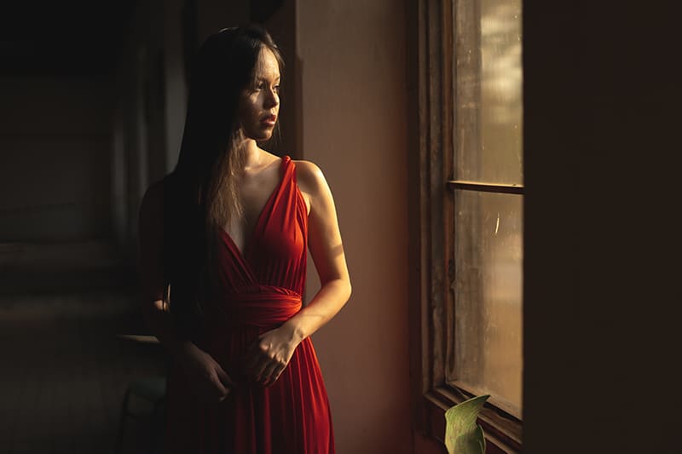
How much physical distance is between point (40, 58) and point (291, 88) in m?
13.4

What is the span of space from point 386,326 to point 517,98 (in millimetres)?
929

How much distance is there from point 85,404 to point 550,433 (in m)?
4.20

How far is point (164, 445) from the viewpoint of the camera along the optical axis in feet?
5.84

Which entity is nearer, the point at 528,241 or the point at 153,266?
the point at 528,241

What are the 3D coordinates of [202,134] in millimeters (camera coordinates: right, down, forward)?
(-282, -189, 1729)

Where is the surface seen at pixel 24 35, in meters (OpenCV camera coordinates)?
(-4.57, -2.76, 12.23)

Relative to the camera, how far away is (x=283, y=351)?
1.66 metres

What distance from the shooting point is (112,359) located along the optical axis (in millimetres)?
5832

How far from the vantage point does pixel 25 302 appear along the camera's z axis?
27.6 feet

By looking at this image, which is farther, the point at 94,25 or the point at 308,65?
the point at 94,25

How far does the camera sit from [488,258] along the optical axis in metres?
2.32

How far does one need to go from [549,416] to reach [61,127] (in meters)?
16.9

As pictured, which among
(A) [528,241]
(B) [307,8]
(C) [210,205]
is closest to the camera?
(A) [528,241]

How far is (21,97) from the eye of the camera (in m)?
16.3

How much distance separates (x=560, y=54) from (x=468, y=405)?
1.87ft

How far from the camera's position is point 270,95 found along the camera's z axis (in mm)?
1703

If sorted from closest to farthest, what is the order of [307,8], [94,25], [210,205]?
1. [210,205]
2. [307,8]
3. [94,25]

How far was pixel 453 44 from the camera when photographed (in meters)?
2.49

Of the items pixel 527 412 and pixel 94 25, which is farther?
pixel 94 25

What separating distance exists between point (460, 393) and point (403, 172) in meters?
0.71

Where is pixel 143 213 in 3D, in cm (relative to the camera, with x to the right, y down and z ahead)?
(-41, -3, 177)

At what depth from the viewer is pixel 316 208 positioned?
180cm
